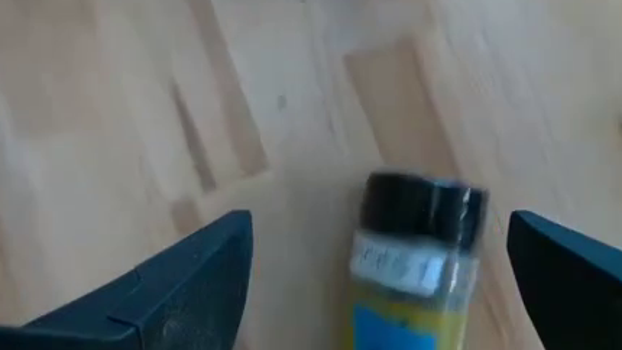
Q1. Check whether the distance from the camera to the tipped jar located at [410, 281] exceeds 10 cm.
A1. yes

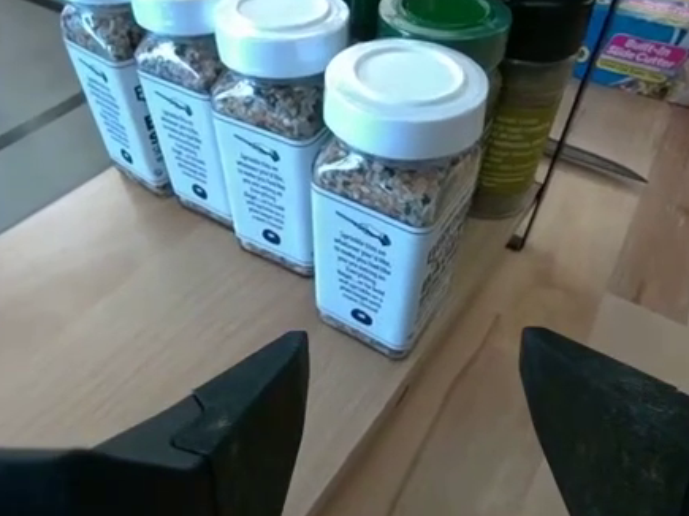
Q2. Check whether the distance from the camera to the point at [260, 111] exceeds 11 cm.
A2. yes

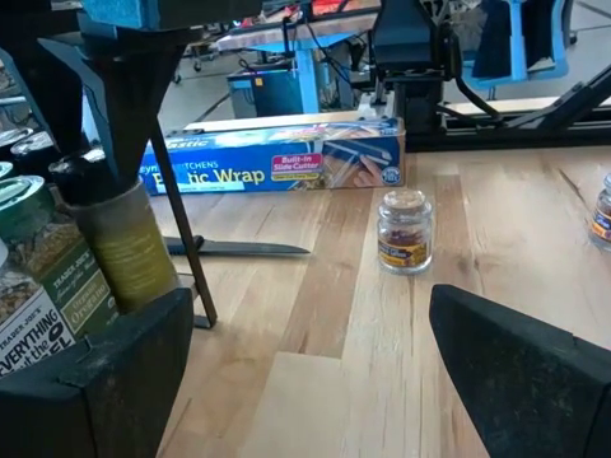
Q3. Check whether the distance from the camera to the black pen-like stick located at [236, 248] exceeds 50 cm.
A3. no

